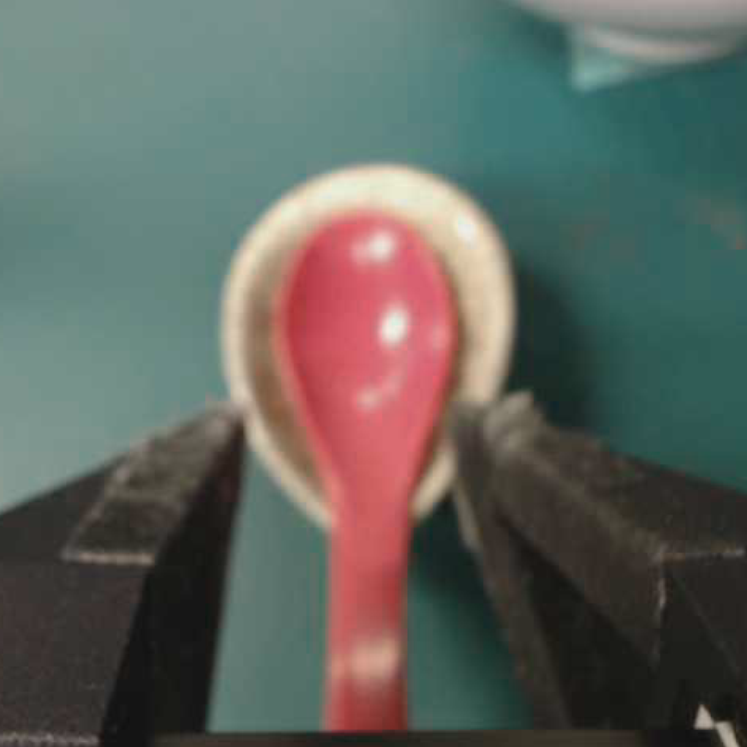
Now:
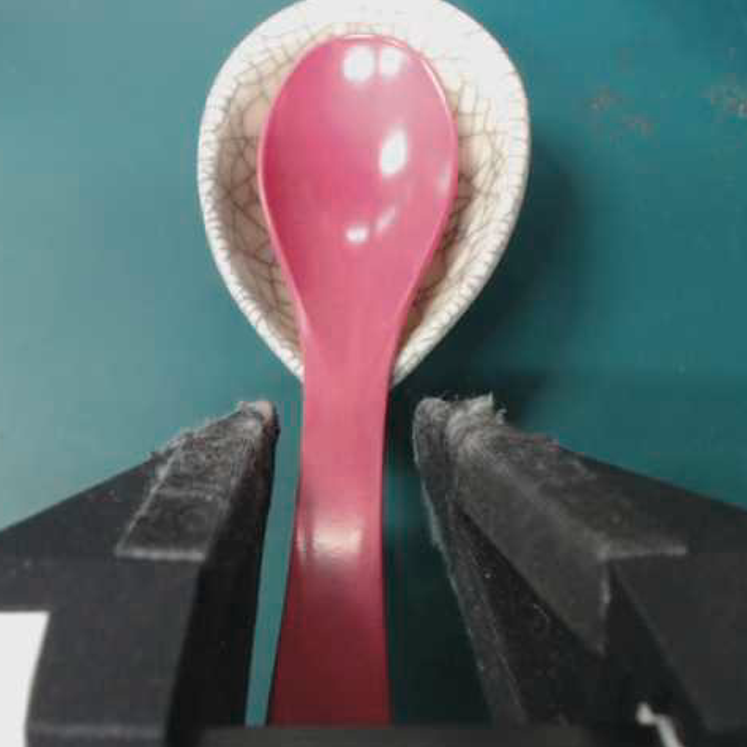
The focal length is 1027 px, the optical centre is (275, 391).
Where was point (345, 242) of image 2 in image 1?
[359, 404]
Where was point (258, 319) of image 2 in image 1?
[291, 485]
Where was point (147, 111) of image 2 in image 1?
[186, 295]
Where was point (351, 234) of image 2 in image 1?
[364, 397]
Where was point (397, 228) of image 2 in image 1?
[403, 388]
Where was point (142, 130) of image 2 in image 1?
[184, 313]
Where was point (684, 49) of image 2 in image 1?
[656, 173]
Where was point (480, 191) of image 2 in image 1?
[474, 342]
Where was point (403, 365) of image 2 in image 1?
[420, 512]
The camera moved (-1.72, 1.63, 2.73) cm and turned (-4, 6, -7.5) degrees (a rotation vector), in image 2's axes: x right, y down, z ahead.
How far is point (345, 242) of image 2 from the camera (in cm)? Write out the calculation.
Same point in image 1: (359, 404)
Lens distortion: small
Without the rotation = (359, 404) rotated by (4, -6, 7.5) degrees = (254, 336)
Disparity in y = 336 - 242 = 94 px
Pixels from centre = 336 - 391 = -55 px
Depth = (focal length * move down - pixels from centre * move ahead) / disparity = (1027 * 1.63 - (-55) * 2.73) / 94 = (1674.01 - (-150.15)) / 94 = 1824.16 / 94 = 19.4 cm
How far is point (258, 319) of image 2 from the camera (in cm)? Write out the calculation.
Same point in image 1: (291, 485)
Lens distortion: small
Without the rotation = (291, 485) rotated by (4, -6, 7.5) degrees = (176, 408)
Disparity in y = 408 - 319 = 89 px
Pixels from centre = 408 - 391 = 17 px
Depth = (focal length * move down - pixels from centre * move ahead) / disparity = (1027 * 1.63 - 17 * 2.73) / 89 = (1674.01 - 46.41) / 89 = 1627.6 / 89 = 18.3 cm
